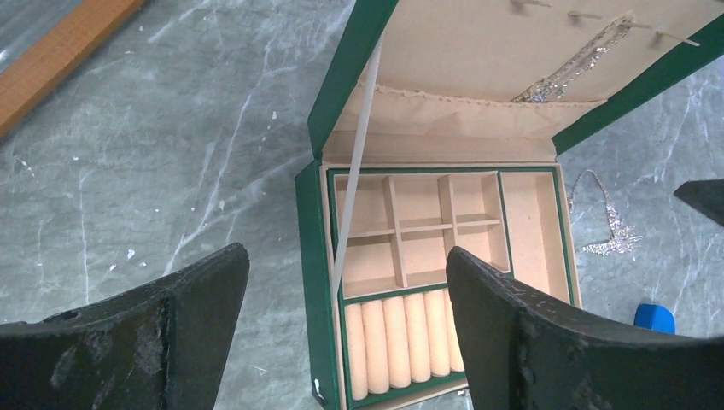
Input: Sideways, where's the green box lid compared to the fingertips?
[1] 0.22 meters to the left
[2] 0.22 meters to the right
Output: 2
Input: How far are the tips of the gripper jaws from the green jewelry box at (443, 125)?
[1] 0.24 meters
[2] 0.15 meters
Output: 2
Input: If the gripper moves 0.07 meters in the direction it points, is it still short of the green box lid, or not?
[1] No
[2] Yes
Output: 2
